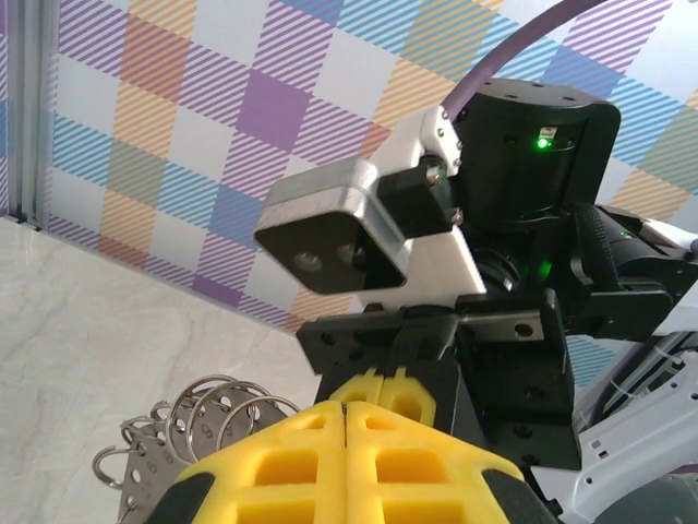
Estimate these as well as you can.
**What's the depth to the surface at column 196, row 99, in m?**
Approximately 0.605 metres.

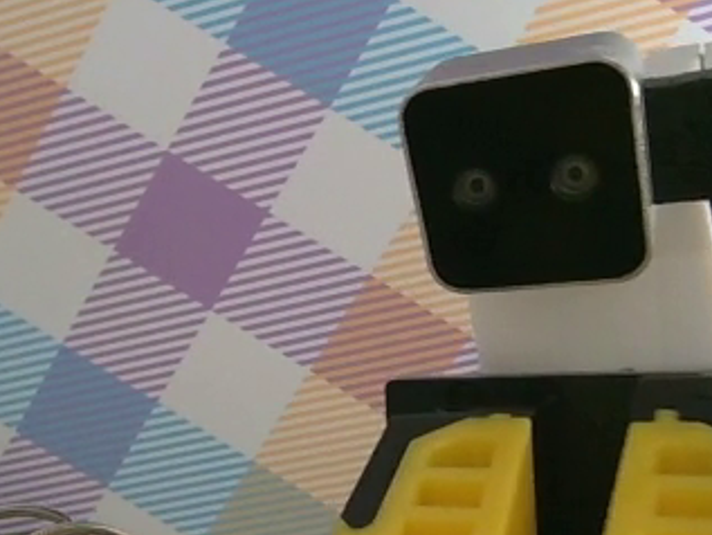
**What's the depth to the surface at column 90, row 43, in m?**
Approximately 0.641 metres.

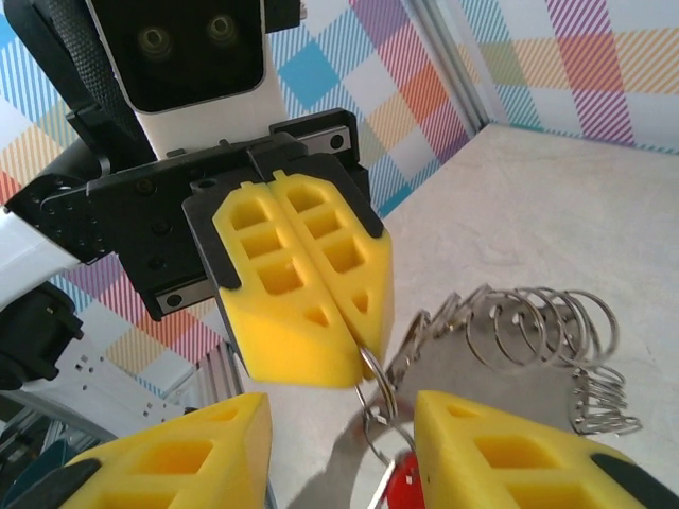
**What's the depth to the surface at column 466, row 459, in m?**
Approximately 0.063 metres.

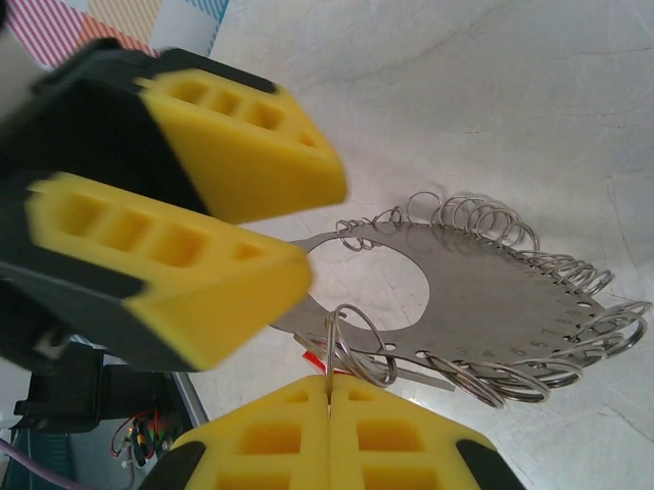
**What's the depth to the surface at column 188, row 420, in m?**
Approximately 0.427 metres.

